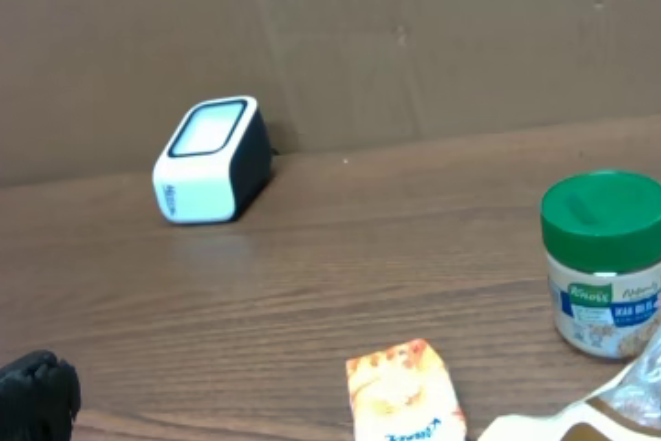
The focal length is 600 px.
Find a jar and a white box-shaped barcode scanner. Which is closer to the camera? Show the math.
Jar: at (608, 235), depth ≈ 28.8 cm
White box-shaped barcode scanner: at (213, 167), depth ≈ 56.7 cm
Depths: 28.8 < 56.7
Answer: jar
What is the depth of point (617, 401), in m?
0.256
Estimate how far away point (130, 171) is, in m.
0.790
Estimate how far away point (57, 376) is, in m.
0.087
